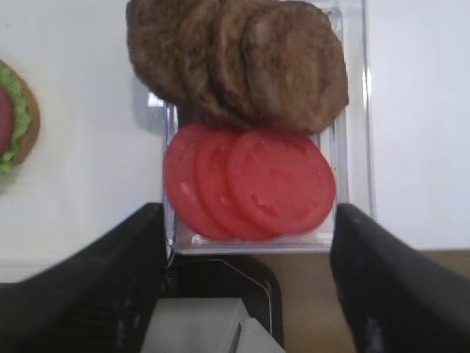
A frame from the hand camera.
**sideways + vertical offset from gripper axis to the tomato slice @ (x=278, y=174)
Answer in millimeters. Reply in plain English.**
In the gripper's own frame, pointing the fingers straight at the tomato slice @ (x=278, y=174) calls for a shift of 20 mm right and 38 mm down.

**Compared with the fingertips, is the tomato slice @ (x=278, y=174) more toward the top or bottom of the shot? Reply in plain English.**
The tomato slice @ (x=278, y=174) is nearer the top of the shot than the fingertips.

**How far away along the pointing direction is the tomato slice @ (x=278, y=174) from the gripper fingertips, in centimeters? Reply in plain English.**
The along-axis distance from the fingertips to the tomato slice @ (x=278, y=174) works out to 12.5 cm.

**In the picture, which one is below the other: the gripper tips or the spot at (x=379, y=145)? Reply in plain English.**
The gripper tips appear below the spot at (x=379, y=145) in the picture.

